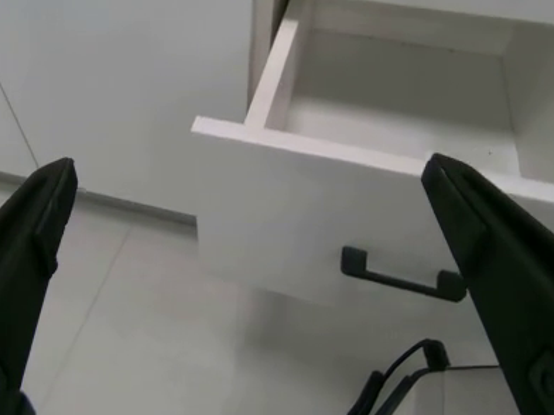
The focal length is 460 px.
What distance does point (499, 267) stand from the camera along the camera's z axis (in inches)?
4.07

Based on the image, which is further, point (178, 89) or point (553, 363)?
point (178, 89)

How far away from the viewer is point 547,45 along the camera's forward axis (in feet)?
1.895

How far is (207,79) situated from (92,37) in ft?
0.508

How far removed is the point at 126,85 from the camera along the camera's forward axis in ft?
1.994

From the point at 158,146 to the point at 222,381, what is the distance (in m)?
0.383

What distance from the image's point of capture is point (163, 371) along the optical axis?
2.401 feet

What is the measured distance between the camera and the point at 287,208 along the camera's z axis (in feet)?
1.235

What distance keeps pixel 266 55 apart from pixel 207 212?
0.782ft

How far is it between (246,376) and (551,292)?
708mm

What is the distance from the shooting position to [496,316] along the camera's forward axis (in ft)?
0.344

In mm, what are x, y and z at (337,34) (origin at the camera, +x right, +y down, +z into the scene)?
(90, -266, 722)

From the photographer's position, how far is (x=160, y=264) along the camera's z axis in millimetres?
842

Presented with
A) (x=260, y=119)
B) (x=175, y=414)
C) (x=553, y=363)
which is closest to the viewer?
(x=553, y=363)

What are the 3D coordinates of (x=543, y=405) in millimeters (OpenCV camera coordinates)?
(48, 36, 90)

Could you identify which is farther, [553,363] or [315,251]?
[315,251]

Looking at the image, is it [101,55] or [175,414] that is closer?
[101,55]

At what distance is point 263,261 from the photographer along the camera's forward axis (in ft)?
1.465

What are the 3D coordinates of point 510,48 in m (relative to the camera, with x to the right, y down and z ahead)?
(0.325, -0.224, 0.688)

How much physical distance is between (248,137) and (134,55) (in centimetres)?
32.0

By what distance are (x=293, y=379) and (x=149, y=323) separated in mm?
256

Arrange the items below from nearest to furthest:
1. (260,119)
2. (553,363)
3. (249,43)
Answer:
(553,363) → (260,119) → (249,43)

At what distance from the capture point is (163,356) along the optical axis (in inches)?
29.40
